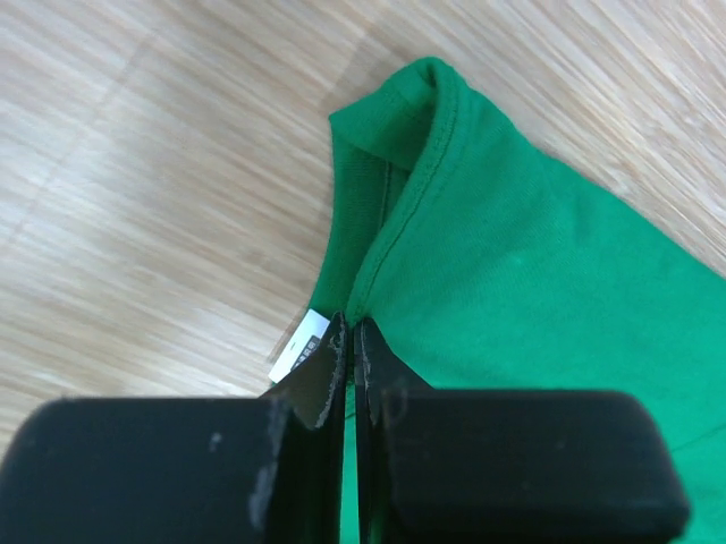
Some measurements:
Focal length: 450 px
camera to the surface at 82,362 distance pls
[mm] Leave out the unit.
150
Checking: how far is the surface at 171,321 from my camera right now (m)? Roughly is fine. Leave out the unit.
0.15
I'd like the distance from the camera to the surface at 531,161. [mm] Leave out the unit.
148
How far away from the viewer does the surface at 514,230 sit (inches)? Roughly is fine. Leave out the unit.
6
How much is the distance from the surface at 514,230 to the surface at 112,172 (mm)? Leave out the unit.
131
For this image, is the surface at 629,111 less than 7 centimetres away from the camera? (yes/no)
no
